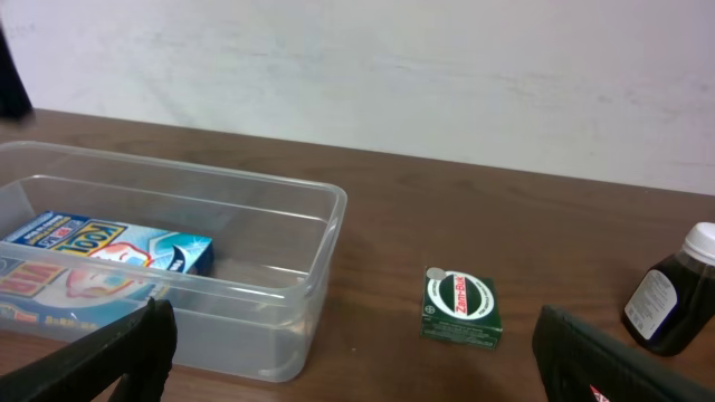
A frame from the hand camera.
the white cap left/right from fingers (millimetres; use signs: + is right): 254
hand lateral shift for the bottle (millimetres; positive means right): 247
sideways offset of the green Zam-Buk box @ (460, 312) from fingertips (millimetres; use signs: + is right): 85
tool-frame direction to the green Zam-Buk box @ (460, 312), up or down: down
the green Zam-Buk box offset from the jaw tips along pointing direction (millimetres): 156
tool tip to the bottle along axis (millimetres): 151
